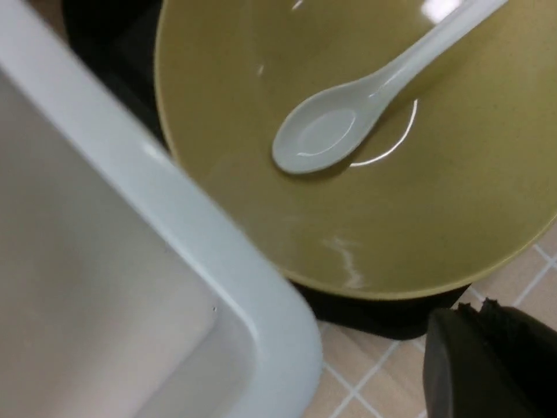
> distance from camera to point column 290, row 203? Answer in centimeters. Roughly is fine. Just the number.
30
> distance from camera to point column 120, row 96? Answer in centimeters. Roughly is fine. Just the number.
30
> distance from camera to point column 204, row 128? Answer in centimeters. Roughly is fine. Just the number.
27
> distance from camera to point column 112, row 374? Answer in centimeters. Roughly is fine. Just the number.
32
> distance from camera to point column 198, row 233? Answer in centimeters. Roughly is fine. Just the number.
18
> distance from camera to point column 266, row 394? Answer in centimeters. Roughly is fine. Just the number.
18
